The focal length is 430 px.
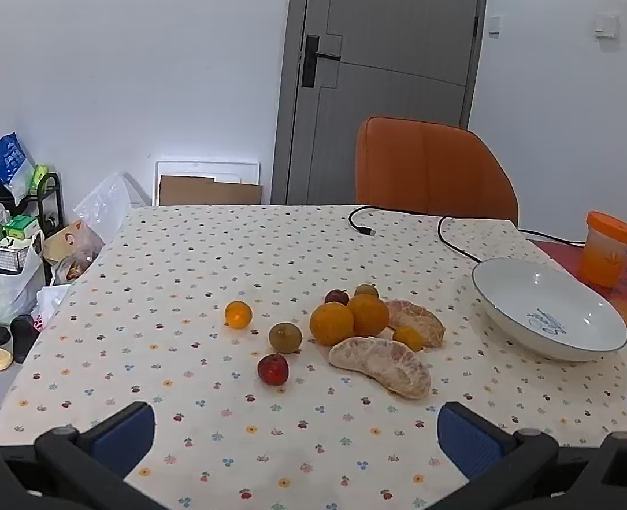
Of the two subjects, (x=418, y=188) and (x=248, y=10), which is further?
(x=248, y=10)

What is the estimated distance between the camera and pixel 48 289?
1461 mm

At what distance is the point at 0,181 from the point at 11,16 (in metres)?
0.79

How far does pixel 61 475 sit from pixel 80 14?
202.7 centimetres

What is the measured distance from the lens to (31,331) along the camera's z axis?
54.86 inches

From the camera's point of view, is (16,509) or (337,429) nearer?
(16,509)

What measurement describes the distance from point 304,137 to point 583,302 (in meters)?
1.54

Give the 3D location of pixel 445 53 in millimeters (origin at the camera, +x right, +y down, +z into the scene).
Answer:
(608, -946, 1783)

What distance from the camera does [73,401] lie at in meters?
0.27

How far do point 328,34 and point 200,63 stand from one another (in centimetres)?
55.3

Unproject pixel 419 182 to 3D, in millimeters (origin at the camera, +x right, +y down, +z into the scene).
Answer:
(231, -162, 921)

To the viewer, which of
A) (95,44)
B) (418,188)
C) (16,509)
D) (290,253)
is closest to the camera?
(16,509)

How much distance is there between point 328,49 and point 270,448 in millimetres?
1775

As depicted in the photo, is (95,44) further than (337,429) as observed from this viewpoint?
Yes

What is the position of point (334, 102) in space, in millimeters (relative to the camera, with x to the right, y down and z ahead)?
(96, -674, 1820)

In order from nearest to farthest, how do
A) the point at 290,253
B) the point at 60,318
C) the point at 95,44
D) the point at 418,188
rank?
the point at 60,318 < the point at 290,253 < the point at 418,188 < the point at 95,44

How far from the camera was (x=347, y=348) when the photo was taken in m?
0.36

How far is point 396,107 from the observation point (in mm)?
1863

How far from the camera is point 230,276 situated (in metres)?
0.48

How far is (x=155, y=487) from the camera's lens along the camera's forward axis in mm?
223

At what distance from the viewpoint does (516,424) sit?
0.31 meters

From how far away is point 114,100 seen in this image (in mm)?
1662

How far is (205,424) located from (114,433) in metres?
0.19
